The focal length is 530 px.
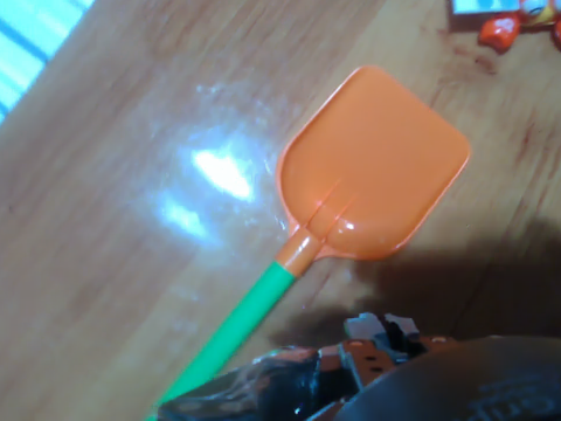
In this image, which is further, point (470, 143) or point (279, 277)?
point (470, 143)

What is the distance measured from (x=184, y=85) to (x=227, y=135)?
4.6 cm

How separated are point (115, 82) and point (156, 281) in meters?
0.14

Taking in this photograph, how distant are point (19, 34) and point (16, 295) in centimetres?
18.2

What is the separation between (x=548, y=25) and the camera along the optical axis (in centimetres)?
37.1

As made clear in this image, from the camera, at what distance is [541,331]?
0.37 m

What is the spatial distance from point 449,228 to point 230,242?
154mm

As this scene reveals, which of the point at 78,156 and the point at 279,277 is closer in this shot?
the point at 279,277

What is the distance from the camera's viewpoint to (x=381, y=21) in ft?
1.23

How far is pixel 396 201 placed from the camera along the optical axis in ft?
1.17

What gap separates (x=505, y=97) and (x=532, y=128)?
2.8 cm

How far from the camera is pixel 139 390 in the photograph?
0.37 meters

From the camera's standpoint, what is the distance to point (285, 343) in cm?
37.2

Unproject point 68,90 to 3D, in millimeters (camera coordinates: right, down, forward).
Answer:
(-148, -84, 374)

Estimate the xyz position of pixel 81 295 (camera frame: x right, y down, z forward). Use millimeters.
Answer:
(-139, 59, 372)

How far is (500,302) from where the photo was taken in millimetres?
371

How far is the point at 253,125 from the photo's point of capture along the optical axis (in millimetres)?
373

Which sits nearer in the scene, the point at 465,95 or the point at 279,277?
the point at 279,277

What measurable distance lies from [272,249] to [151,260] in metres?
0.09

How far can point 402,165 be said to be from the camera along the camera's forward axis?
349 millimetres

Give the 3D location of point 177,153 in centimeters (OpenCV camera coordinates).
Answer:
(-7.3, -4.0, 37.3)
